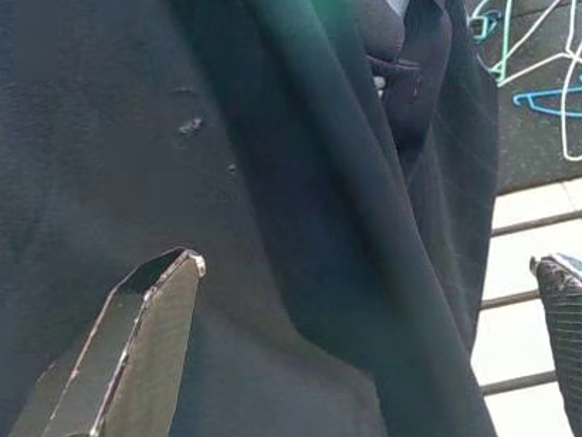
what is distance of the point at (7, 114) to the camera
It's roughly 9.2 cm from the lens.

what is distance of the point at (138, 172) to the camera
It's roughly 10.8 cm from the lens.

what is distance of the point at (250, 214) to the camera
It's roughly 13.8 cm from the lens.

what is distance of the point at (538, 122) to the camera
It's roughly 100.4 cm from the lens.

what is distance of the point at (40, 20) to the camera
It's roughly 9.4 cm from the lens.

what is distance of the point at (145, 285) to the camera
It's roughly 8.3 cm from the lens.

